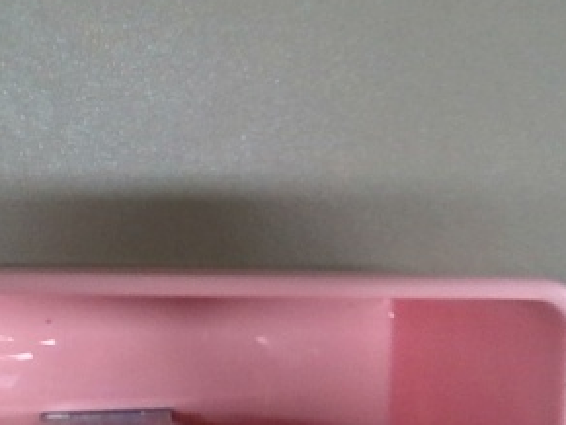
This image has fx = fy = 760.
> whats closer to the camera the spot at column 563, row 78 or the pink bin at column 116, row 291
pink bin at column 116, row 291
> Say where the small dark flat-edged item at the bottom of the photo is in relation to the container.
The small dark flat-edged item is in the pink container.
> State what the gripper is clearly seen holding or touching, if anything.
The gripper isn't clearly seen holding or touching anything in the photo.
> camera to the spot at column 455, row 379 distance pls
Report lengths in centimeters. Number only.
16.8
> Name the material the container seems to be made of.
The container seems to be made of glossy plastic.
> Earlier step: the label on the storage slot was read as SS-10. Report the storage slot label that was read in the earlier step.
The storage slot label was read as SS-10.
